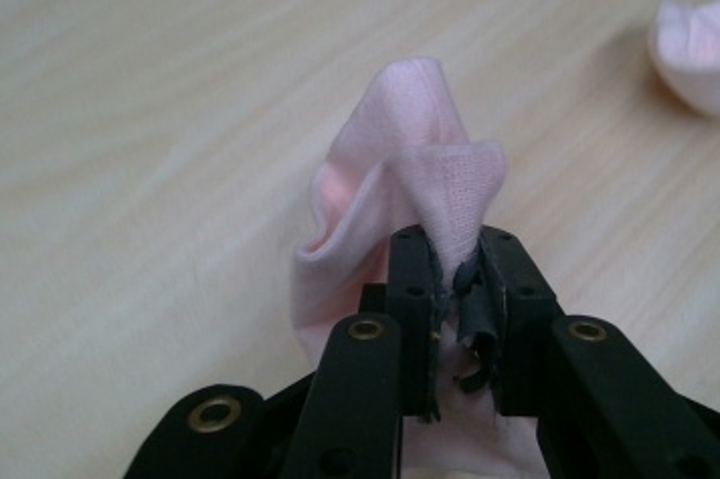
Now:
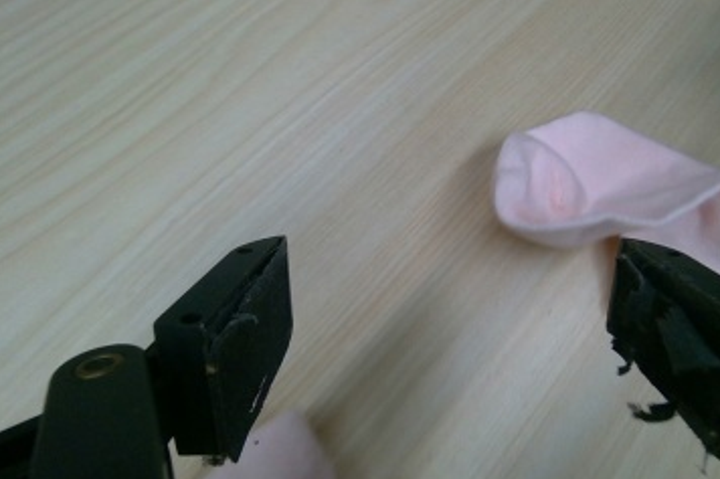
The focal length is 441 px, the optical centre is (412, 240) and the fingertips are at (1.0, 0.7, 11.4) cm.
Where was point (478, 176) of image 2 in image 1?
[623, 52]
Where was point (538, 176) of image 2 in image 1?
[696, 32]
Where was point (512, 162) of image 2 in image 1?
[672, 15]
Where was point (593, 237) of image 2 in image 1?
out of view
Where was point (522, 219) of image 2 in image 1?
[687, 60]
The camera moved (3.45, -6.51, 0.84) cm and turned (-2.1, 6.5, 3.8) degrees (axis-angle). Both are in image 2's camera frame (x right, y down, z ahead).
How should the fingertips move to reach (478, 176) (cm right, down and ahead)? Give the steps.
Match in image 1: (623, 52)
Lens distortion: small
Corrected for the turn = (623, 52) rotated by (2.1, -6.5, -3.8) degrees = (555, 30)
Shift in y = 30 - 176 = -146 px
Pixels from centre = 30 - 240 = -210 px
Depth = (focal length * move down - pixels from centre * move ahead) / shift = (441 * (-6.51) - (-210) * 0.84) / (-146) = (-2870.91 - (-176.4)) / (-146) = -2694.51 / (-146) = 18.5 cm
Right of the camera = (x - centre x) * depth / focal length = (478 - 412) * 18.5 / 441 = 2.8 cm
Down from the camera = (y - centre y) * depth / focal length = (176 - 240) * 18.5 / 441 = -2.7 cm
From the fingertips = (right, down, depth) - fingertips = (2.8, -2.7, 18.5) - (1.0, 0.7, 11.4) = (1.8, -3.4, 7.1) cm
Between the fingers? no
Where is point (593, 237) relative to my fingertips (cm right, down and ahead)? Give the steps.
Match in image 1: out of view, so can't triangulate
Estimated depth ≈ 15.5 cm
Right of the camera = (x - centre x) * depth / focal length = (593 - 412) * 15.5 / 441 = 6.4 cm
Down from the camera = (y - centre y) * depth / focal length = (237 - 240) * 15.5 / 441 = -0.1 cm
From the fingertips = (right, down, depth) - fingertips = (6.4, -0.1, 15.5) - (1.0, 0.7, 11.4) = (5.4, -0.8, 4.1) cm
Between the fingers? no
